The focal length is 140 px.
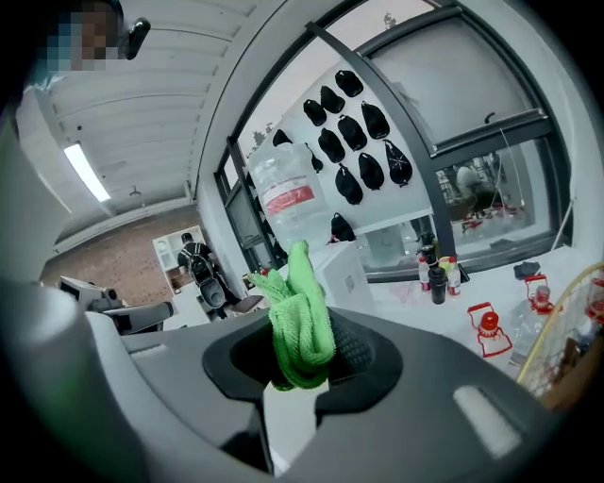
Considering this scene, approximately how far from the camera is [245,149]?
164.7 cm

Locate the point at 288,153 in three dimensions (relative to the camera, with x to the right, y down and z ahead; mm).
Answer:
(-52, -297, 450)

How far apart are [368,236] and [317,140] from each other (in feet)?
2.809

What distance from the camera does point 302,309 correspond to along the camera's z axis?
8.5 centimetres

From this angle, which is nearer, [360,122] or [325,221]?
[325,221]

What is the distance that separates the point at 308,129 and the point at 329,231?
942mm

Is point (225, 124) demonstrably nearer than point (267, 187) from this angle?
No

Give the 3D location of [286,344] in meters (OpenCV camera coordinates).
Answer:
(-0.010, 0.065, 0.075)

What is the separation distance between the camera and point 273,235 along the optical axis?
67.03 inches

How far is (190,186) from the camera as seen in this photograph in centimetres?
268.2

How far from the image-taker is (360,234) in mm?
1017

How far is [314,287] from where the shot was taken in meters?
0.095

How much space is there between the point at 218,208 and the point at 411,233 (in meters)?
2.826

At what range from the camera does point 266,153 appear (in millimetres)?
482

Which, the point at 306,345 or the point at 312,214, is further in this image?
the point at 312,214

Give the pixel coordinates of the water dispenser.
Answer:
(349, 268)

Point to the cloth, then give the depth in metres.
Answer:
(301, 321), 0.081 metres

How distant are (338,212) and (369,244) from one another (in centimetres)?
36.7

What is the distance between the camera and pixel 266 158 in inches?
19.20
